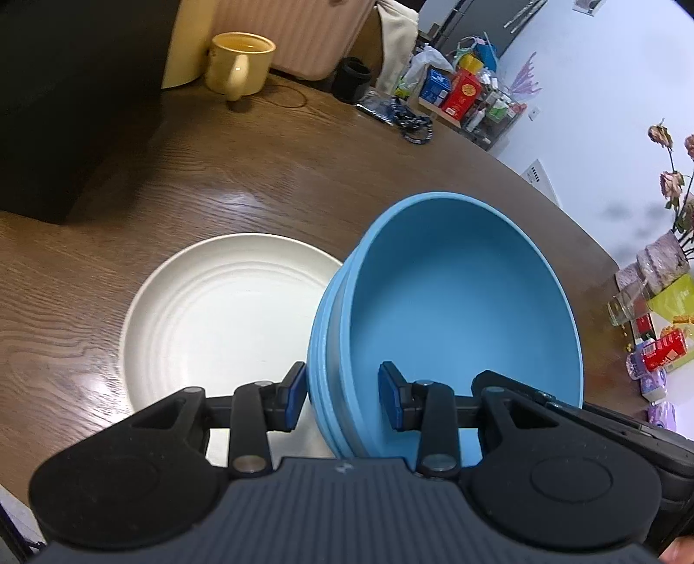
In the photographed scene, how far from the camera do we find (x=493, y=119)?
168.9 cm

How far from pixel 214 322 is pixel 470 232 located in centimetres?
19.0

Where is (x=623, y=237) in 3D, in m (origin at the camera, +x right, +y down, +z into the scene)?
(0.949, -0.181, 0.802)

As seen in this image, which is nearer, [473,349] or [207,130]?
[473,349]

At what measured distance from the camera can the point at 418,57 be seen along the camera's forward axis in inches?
70.92

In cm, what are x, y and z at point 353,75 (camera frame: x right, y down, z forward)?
(1.2, -35.4, 45.3)

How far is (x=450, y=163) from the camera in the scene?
1.750 ft

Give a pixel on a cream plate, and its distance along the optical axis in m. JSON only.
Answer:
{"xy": [221, 321], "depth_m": 0.237}

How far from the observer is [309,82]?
1.636 feet

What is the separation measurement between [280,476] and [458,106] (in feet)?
6.811

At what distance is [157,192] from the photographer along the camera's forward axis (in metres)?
0.277

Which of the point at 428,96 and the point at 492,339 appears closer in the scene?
the point at 492,339

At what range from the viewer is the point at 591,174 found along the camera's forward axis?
101.0 centimetres

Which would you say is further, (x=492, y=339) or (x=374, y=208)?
(x=374, y=208)

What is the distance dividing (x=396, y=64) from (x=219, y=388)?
0.778 metres

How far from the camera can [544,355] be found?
0.562 ft

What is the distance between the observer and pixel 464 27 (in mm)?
2021

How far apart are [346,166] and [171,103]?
26.6 cm
